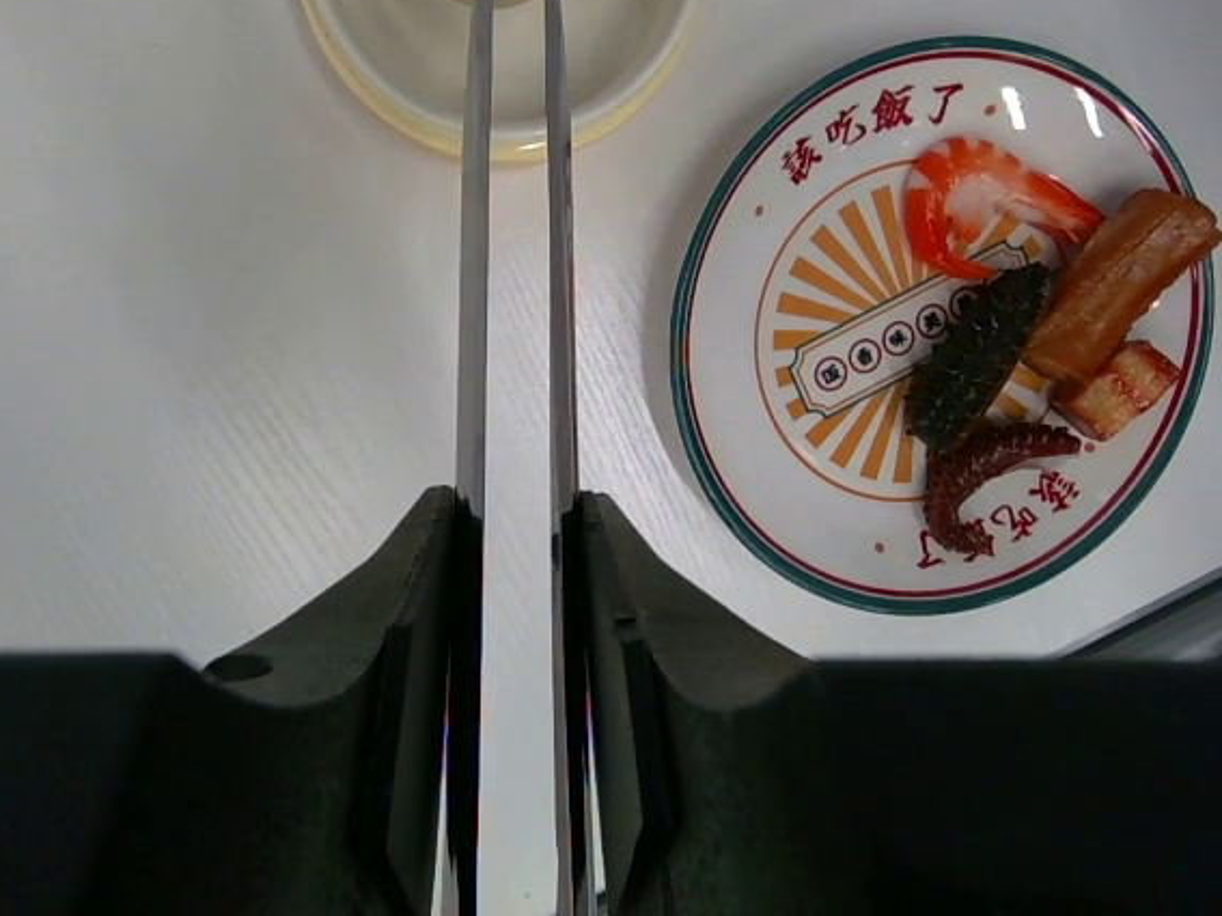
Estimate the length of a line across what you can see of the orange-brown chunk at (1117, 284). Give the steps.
True size ≈ 3.1 cm
Opposite edges: (1082, 252), (1145, 311)
Size in the image = √((1145 - 1082)² + (311 - 252)²) = 86 px
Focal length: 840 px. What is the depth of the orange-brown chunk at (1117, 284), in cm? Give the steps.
Distance = focal length · true size / size in the image = 840 · 3.1 / 86 = 30.3 cm
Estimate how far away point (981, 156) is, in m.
0.29
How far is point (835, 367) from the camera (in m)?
0.30
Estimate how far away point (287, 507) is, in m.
0.29
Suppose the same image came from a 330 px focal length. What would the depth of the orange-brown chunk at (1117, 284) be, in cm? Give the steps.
Distance = focal length · true size / size in the image = 330 · 3.1 / 86 = 11.9 cm
